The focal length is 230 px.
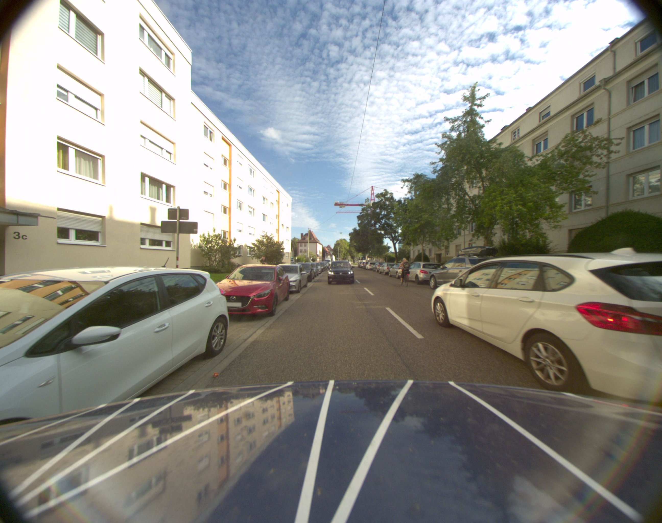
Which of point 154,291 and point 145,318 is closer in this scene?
point 145,318

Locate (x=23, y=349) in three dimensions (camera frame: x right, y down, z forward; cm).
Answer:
(-206, 57, 155)

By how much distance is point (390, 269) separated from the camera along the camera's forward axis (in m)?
23.0

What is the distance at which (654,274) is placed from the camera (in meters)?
1.89

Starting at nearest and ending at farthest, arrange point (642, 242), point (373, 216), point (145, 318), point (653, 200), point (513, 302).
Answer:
point (145, 318) → point (513, 302) → point (642, 242) → point (653, 200) → point (373, 216)

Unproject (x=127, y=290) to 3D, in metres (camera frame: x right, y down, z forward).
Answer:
(-2.24, 0.28, 2.54)

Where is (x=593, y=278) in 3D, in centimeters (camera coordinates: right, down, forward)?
(253, 14, 225)

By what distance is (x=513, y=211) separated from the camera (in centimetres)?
1187

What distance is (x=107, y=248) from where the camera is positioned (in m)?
10.8

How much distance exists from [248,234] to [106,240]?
2058 centimetres

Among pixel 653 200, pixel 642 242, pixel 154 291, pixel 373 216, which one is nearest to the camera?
pixel 154 291

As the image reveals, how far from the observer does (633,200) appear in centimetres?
1456

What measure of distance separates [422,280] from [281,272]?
9.71 m

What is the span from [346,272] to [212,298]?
13.1 m

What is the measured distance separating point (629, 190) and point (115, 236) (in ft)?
98.0

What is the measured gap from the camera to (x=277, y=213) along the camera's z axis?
43989mm

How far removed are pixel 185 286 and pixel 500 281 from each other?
4658mm

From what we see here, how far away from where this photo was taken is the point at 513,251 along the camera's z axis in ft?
58.2

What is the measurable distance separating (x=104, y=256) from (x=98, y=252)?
0.31m

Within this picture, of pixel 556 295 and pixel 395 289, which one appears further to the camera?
pixel 395 289

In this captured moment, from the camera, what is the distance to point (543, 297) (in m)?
2.72

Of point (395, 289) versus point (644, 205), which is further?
point (644, 205)

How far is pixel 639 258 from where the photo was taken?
392 inches
